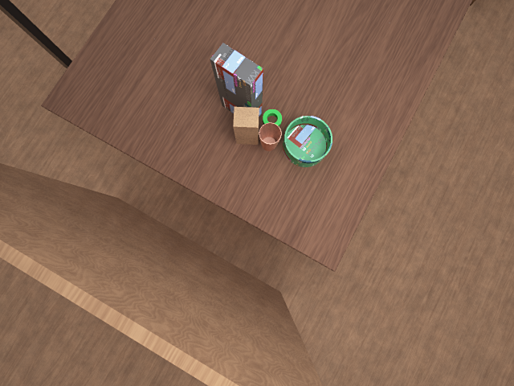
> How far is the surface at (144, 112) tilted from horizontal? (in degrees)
0°
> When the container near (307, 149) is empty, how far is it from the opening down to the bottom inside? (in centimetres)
5.6 cm
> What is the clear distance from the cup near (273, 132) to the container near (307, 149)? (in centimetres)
1.2 cm
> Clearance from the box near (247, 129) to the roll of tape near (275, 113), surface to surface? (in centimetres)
1.8 cm
